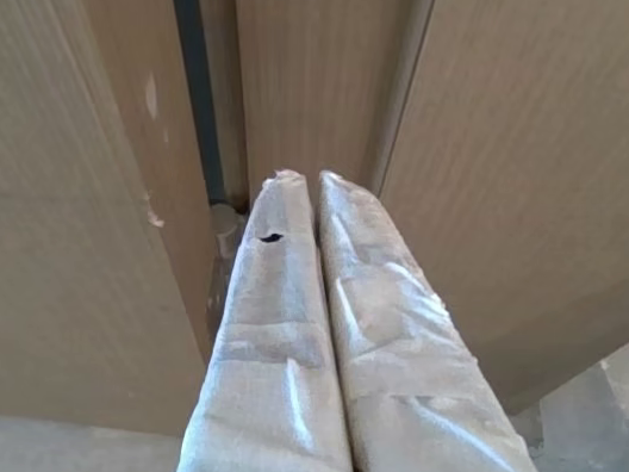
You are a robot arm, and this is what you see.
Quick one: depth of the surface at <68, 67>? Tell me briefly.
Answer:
Estimated at 18.2 centimeters.
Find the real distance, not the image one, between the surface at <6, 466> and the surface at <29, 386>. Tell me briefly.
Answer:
15.4 centimeters or so.
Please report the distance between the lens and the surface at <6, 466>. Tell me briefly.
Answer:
Approximately 65.3 centimeters.
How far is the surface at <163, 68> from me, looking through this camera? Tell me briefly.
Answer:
23.7 centimeters.
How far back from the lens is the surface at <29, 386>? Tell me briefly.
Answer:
The camera is 54.5 centimeters from the surface at <29, 386>.
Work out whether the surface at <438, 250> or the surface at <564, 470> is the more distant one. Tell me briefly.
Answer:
The surface at <564, 470> is further away.
